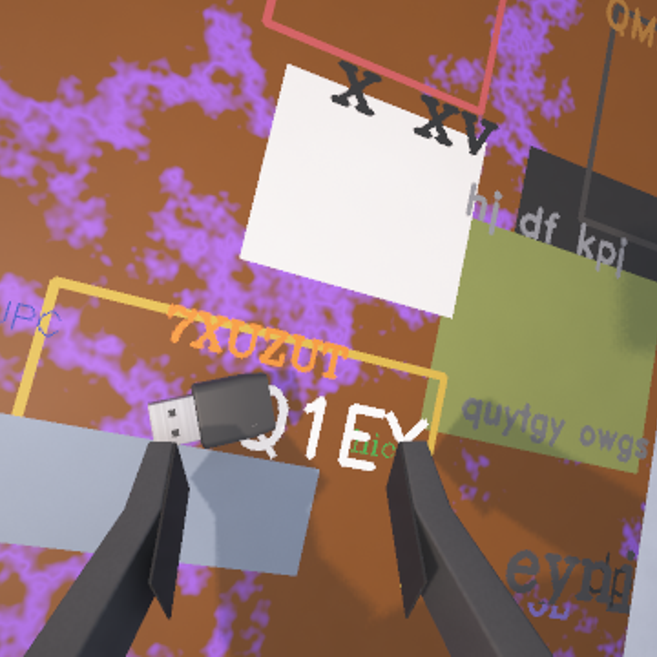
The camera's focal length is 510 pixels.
Q: What's the lateral misalignment of the plug near (216, 411) relative to the jaws?
A: left by 19 mm
Q: Where is the point at (550, 148) left-right relative to the gripper fingers, and how far?
A) right by 93 mm
B) left by 93 mm
A: A)
Q: Is the robot's tool lined up with the point at (232, 121), allowing 20 mm of error?
A) Yes
B) No
A: B)
Q: Is the point at (232, 121) still farther away than 200 mm along the line the tool tip is pointing?
A) No
B) Yes
A: A)
Q: How far forward, along the gripper's axis, is the plug near (216, 411) from the tips of the jaws?
A: 14 mm
